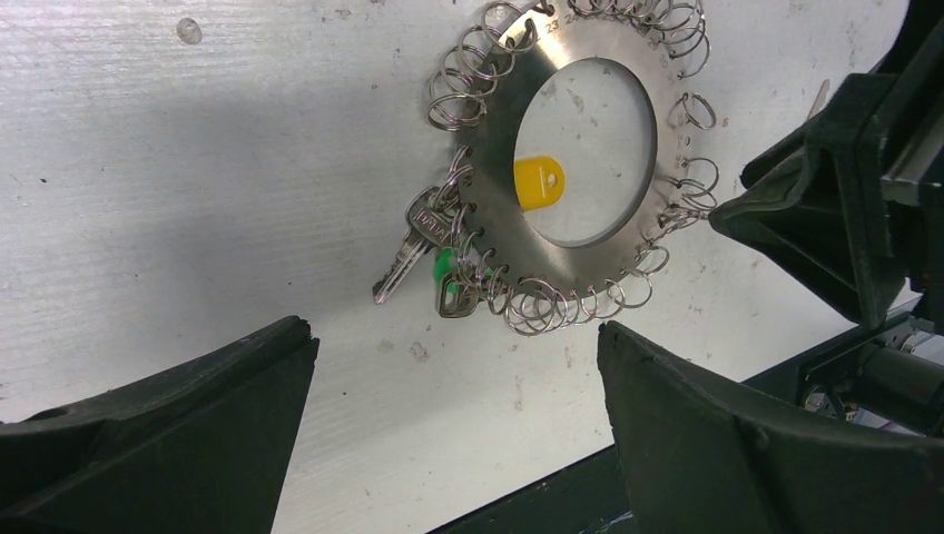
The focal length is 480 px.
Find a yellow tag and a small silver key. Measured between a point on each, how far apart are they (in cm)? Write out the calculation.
Yellow tag: at (539, 172), depth ~ 21.6 cm
Small silver key: at (431, 228), depth ~ 20.0 cm
Gap across the image ~ 5.4 cm
Depth gap = 21.6 - 20.0 = 1.6 cm
Distance = sqrt(gap across the image**2 + depth gap**2) = sqrt(5.4**2 + 1.6**2) = 5.6 cm
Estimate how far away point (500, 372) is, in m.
0.244
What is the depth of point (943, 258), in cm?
13.0
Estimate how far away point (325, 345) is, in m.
0.195
